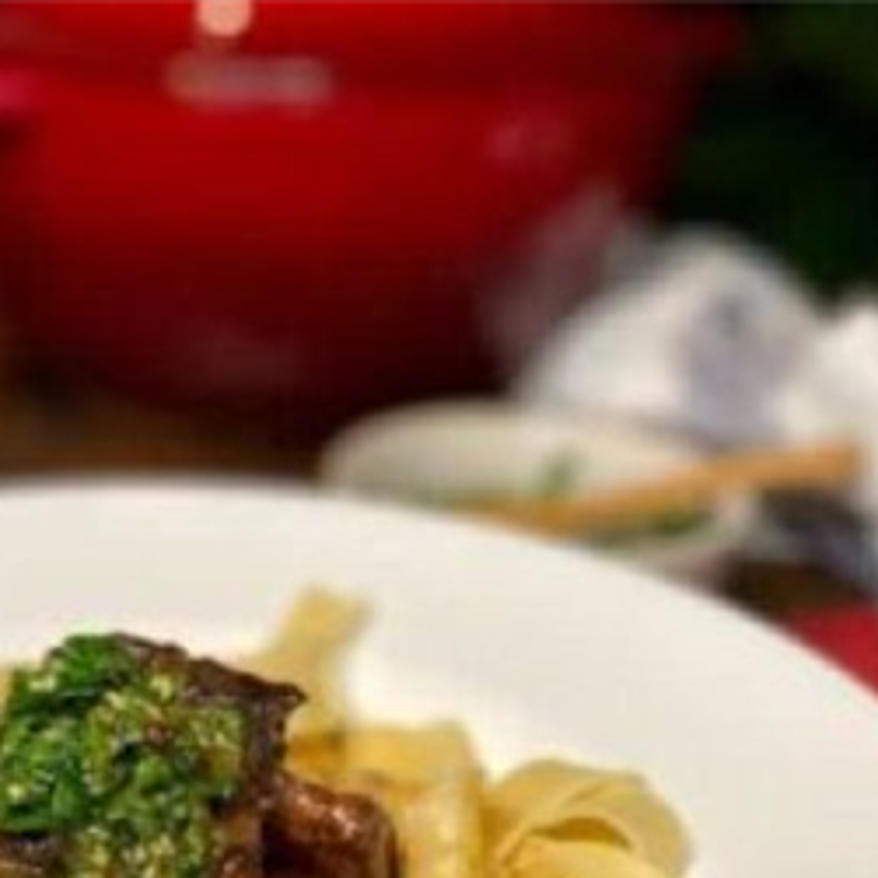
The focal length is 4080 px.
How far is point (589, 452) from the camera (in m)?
1.034
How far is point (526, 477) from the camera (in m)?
1.039
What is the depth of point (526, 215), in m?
1.045
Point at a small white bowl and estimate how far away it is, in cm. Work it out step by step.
Position in the image: (522, 463)
Edges: (344, 432), (757, 515)
Size in the image = √((757 − 344)² + (515 − 432)²) = 421 px
True size ≈ 10.7 cm
Distance = focal length × true size ÷ size in the image = 4080 × 10.7 ÷ 421 = 103.7 cm
